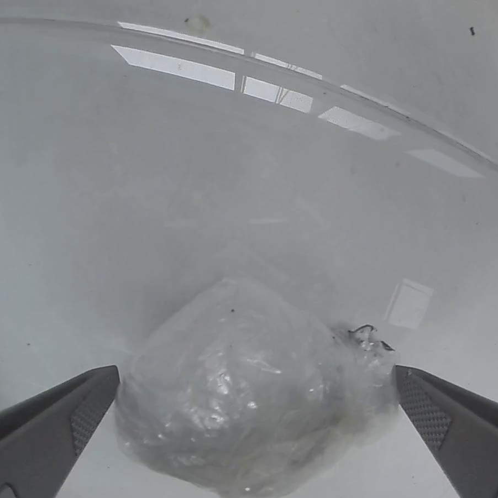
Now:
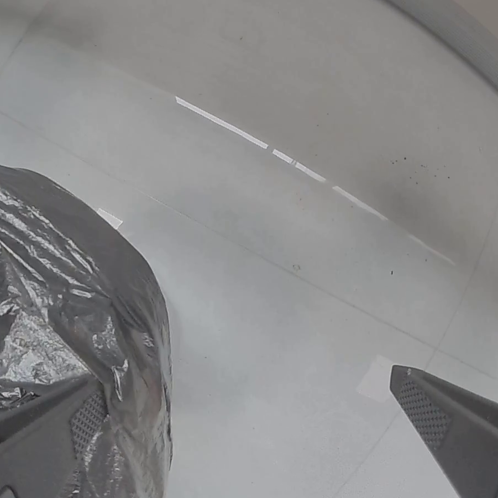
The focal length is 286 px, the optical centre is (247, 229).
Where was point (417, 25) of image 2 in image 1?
out of view
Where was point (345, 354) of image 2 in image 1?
[416, 271]
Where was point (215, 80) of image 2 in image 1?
out of view
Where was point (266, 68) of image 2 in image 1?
out of view
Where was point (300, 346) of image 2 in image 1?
[267, 272]
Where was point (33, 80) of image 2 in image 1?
out of view
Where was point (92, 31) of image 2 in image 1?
out of view
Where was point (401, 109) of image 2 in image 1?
out of view
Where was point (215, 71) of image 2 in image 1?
out of view
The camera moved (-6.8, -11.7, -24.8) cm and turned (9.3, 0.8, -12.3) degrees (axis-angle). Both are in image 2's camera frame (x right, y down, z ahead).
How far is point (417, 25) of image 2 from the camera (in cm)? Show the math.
Match in image 1: out of view, so can't triangulate
Estimated depth ≈ 35.8 cm
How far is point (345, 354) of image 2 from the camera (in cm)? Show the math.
Match in image 1: (416, 271)
Lens distortion: too large to triangulate
Estimated depth ≈ 35.5 cm
